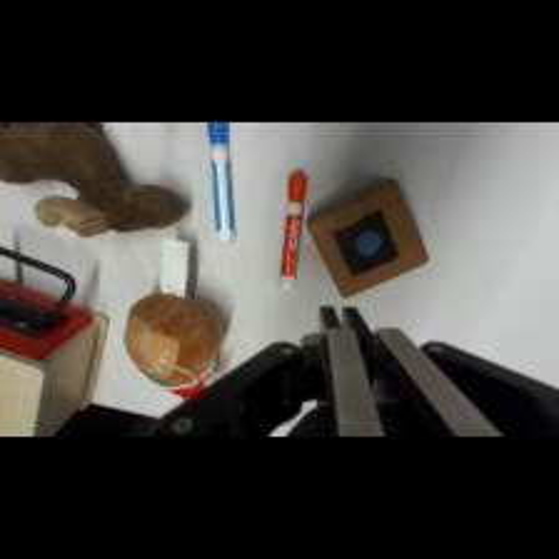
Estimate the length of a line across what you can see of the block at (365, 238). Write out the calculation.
True size ≈ 8.3 cm
Endpoints: (326, 259), (411, 216)
Size in pixels = √((411 − 326)² + (259 − 216)²) = 95 px
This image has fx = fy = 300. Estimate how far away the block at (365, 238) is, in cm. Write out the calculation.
Distance = focal length × true size ÷ size in pixels = 300 × 8.3 ÷ 95 = 26.2 cm
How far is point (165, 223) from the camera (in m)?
0.279
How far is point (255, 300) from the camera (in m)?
0.347
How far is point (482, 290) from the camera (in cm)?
32.3
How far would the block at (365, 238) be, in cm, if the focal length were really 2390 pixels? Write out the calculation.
Distance = focal length × true size ÷ size in pixels = 2390 × 8.3 ÷ 95 = 208.8 cm
